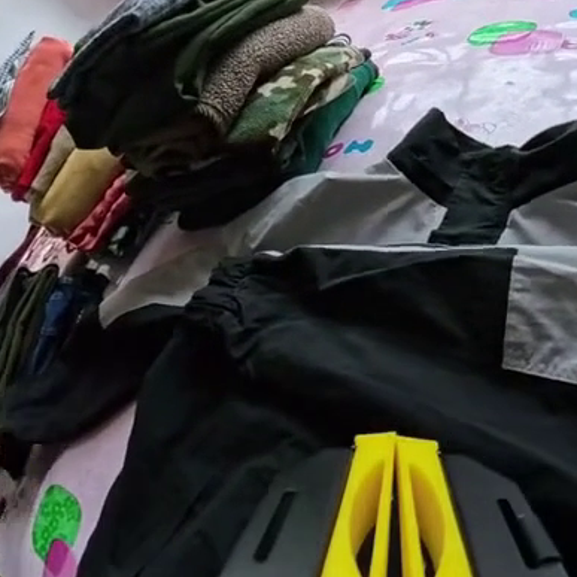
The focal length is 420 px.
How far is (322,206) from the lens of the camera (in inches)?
23.52

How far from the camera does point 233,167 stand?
70.9cm

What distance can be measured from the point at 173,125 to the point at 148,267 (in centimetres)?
40.9

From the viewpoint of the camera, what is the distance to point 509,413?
0.31m

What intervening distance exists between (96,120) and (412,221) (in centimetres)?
55.7

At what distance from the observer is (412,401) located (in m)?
0.35

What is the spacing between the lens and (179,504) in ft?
1.56

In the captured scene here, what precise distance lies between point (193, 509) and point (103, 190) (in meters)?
0.86

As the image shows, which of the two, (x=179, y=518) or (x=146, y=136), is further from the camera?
(x=146, y=136)

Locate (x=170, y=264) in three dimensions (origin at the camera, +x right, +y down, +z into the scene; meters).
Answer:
(-0.252, -0.059, 0.916)

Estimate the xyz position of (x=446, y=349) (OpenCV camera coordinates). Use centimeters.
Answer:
(15.1, 5.4, 38.2)

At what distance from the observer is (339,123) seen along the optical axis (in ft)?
2.78

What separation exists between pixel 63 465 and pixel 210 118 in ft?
2.23

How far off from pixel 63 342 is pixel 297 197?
2.358 feet

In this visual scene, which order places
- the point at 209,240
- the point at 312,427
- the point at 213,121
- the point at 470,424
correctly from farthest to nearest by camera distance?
the point at 209,240
the point at 213,121
the point at 312,427
the point at 470,424

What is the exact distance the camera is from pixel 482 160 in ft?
1.71

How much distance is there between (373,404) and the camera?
368mm

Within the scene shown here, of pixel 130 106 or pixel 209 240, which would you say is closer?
pixel 130 106

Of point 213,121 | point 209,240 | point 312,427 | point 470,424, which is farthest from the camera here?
point 209,240

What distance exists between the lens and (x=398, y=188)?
548mm

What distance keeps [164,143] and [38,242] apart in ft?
5.22

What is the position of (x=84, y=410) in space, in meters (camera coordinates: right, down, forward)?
(-0.413, 0.208, 0.772)

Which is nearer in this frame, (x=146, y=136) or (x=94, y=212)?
(x=146, y=136)
